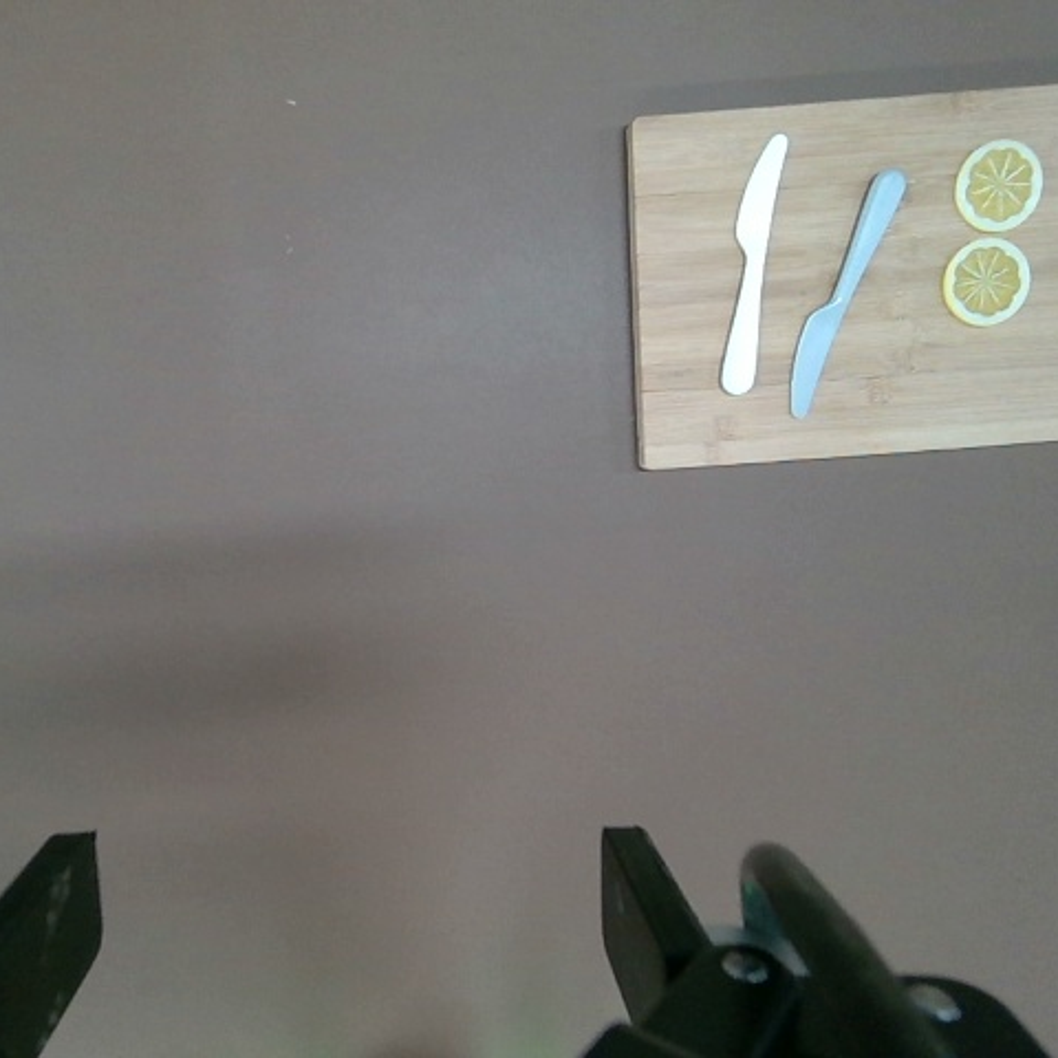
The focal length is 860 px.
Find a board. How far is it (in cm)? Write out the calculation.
Pixel: (865, 274)
Endpoints: (860, 100), (885, 452)
Size in pixels = √((885 − 860)² + (452 − 100)²) = 353 px
Real size ≈ 23.9 cm
Distance = focal length × real size / size in pixels = 860 × 23.9 / 353 = 58.2 cm
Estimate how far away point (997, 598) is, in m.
0.628
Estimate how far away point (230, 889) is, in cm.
66.7
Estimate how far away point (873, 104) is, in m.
0.567
